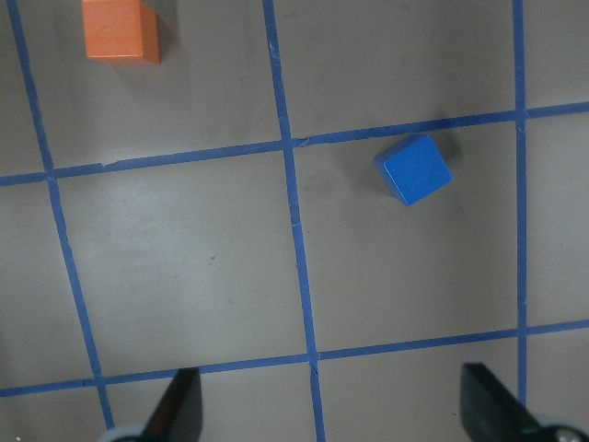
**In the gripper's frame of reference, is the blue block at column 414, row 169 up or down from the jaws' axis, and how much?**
0.078m up

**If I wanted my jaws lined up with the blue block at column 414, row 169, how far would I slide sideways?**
0.095m right

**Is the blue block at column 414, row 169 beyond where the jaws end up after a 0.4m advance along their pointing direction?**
no

